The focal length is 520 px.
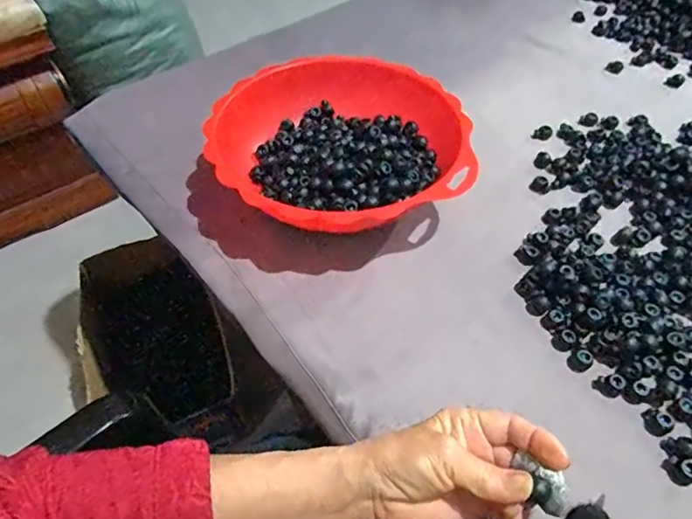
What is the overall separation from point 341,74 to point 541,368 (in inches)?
14.10

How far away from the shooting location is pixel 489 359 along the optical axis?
422 mm

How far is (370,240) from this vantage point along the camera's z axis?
496 mm

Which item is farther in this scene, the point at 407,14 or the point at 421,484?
the point at 407,14

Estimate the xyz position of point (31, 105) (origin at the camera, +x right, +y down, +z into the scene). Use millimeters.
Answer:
(-650, -318, 1068)

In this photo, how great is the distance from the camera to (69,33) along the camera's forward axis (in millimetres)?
1113

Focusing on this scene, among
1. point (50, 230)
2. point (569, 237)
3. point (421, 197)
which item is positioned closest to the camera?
point (421, 197)

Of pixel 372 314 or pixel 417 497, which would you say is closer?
pixel 417 497

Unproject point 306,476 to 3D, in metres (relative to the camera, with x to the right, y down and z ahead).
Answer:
(-0.024, 0.134, 0.319)

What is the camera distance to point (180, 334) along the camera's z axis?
866 mm

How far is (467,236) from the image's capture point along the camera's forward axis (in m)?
0.49

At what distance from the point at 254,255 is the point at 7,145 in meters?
0.91

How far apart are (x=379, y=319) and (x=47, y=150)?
1044 mm

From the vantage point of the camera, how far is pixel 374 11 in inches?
31.05

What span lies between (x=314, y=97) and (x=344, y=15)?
0.29 metres

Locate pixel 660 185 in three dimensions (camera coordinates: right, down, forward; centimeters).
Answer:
(31.8, -7.5, 52.2)

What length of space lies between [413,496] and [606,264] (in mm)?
284

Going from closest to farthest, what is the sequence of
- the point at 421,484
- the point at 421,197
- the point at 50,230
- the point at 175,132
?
1. the point at 421,484
2. the point at 421,197
3. the point at 175,132
4. the point at 50,230

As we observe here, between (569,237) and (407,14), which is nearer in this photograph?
(569,237)

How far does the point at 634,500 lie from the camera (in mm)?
353

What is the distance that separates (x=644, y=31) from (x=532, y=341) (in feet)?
1.86

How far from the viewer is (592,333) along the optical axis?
416 millimetres

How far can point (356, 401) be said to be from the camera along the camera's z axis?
1.289 ft
